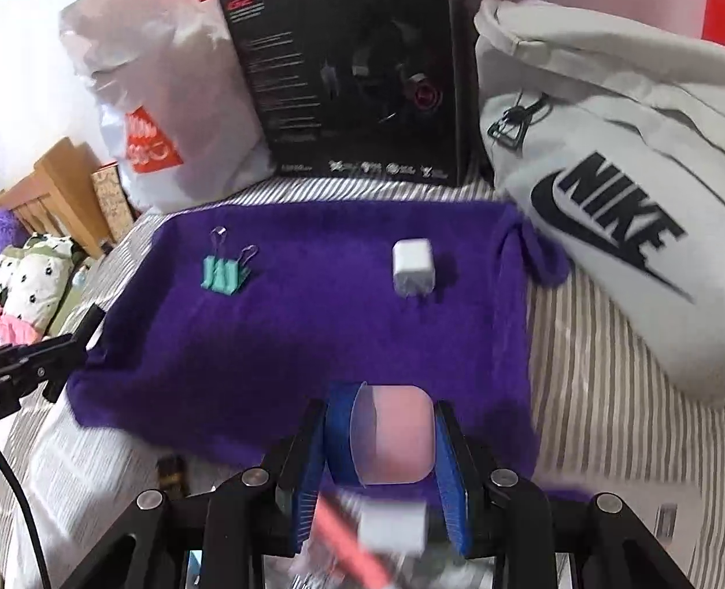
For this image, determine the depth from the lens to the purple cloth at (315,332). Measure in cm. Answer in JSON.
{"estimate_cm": 24.8}

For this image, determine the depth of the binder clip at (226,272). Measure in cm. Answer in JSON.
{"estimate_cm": 28.5}

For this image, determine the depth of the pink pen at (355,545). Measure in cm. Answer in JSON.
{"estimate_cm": 14.9}

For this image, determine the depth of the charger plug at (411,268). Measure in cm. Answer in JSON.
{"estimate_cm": 23.5}

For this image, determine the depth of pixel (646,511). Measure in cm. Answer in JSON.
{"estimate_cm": 12.0}

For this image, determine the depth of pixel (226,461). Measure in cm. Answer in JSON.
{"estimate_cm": 19.1}

